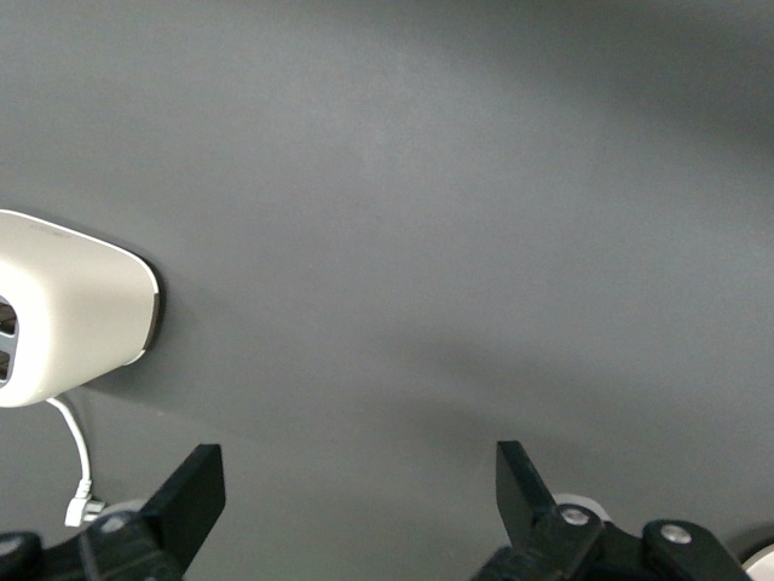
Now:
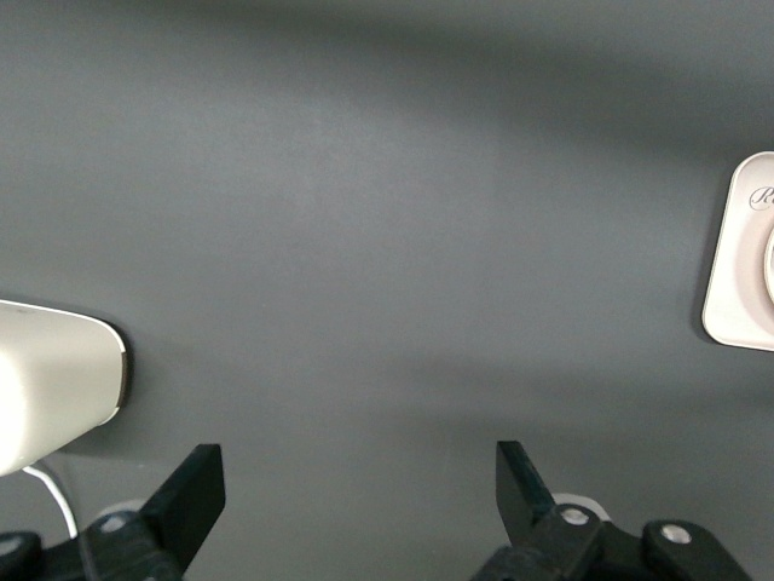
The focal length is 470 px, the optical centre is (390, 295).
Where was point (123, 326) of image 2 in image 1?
[159, 265]
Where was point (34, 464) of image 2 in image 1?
[55, 396]
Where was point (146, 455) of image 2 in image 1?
[167, 404]
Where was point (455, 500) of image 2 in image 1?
[484, 504]
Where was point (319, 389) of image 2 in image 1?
[358, 364]
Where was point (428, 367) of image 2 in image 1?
[480, 359]
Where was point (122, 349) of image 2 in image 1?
[155, 290]
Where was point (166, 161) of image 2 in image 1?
[227, 91]
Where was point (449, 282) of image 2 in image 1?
[518, 271]
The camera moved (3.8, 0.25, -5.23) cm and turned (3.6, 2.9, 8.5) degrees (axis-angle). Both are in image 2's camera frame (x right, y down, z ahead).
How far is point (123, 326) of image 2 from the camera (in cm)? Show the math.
In image 1: (159, 265)
Lens distortion: small
With the camera's turn undone = (159, 265) rotated by (-3.6, -2.9, -8.5) degrees = (129, 331)
Disparity in x = 129 − 123 = 6 px, too small to triangulate
Depth by eye ≈ 57.0 cm
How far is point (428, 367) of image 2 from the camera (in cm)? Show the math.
In image 1: (480, 359)
Lens distortion: small
With the camera's turn undone = (480, 359) rotated by (-3.6, -2.9, -8.5) degrees = (467, 376)
Disparity in x = 467 − 428 = 39 px
Pixels from centre = 467 − 390 = 77 px
Depth = (focal length × move right − pixels from centre × move ahead) / disparity = (470 × 3.8 − 77 × (-5.23)) / 39 = (1786 − (-402.71)) / 39 = 2188.71 / 39 = 56.1 cm
